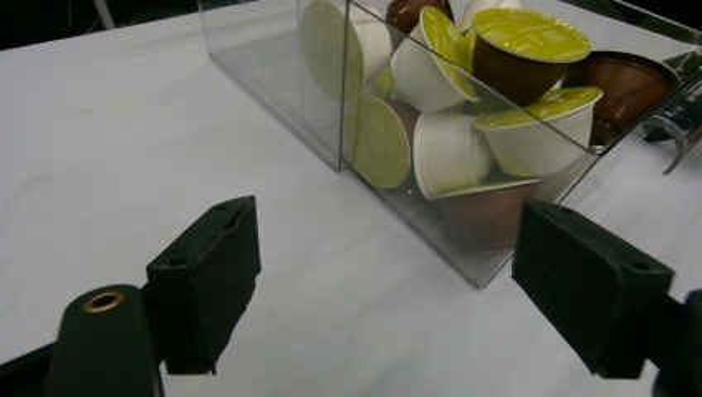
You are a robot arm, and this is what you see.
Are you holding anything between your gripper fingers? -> No, nothing.
Need depth of the surface at x=427, y=255 from the camera. Round it. Write numbers in words. -> Twenty-seven centimetres.
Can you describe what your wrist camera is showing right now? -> I see a white surface with a clear plastic container holding a pile of small pods or cups, some white and some brown, several with yellow-green lids. My two dark gripper fingers are in the lower part of the view, spread apart with nothing between them but the surface. The background at the top is mostly dark.
What's the z-distance of the surface at x=684, y=272 from the camera? Round it. Write numbers in words. -> Twenty-nine centimetres.
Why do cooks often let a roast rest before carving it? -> Resting lets the juices settle back through the meat, so less runs out when it is cut.
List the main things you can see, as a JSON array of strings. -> ["clear plastic container", "white and brown pods with yellow-green lids", "white surface", "dark gripper fingers"]
What's farther from the viewpoint: the surface at x=366, y=196 or the cups @ x=447, y=148? -> The surface at x=366, y=196.
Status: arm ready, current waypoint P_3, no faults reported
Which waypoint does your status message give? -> P_3
